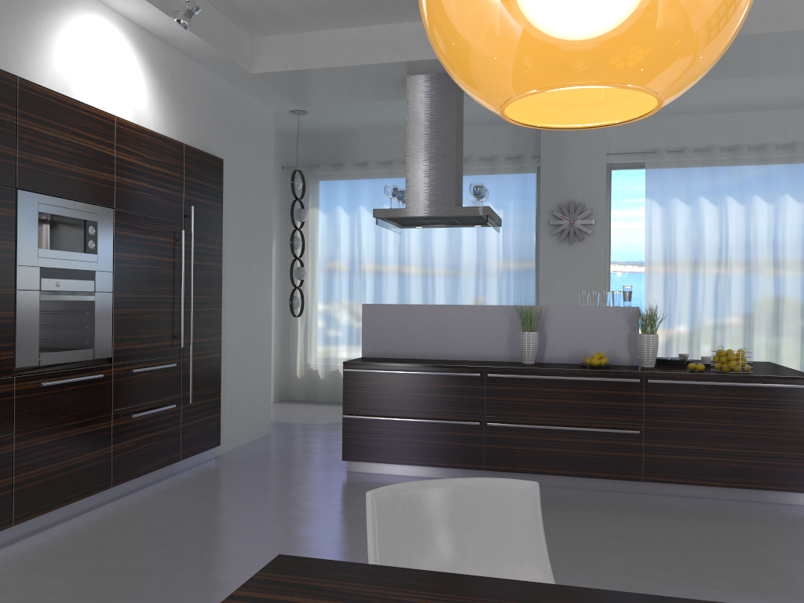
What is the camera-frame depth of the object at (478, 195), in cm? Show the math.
Edge pixels: (478, 183), (478, 206)
Actual size parallel to the image plane ≈ 18.9 cm
Apparent size = 206 - 183 = 23 px
Focal length ≈ 700 px
Distance = focal length * actual size / apparent size = 700 * 18.9 / 23 = 575.2 cm
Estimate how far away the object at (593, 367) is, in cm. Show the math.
Edge pixels: (579, 366), (612, 366)
Actual size parallel to the image plane ≈ 23.8 cm
Apparent size = 612 - 579 = 33 px
Distance = focal length * actual size / apparent size = 700 * 23.8 / 33 = 504.8 cm
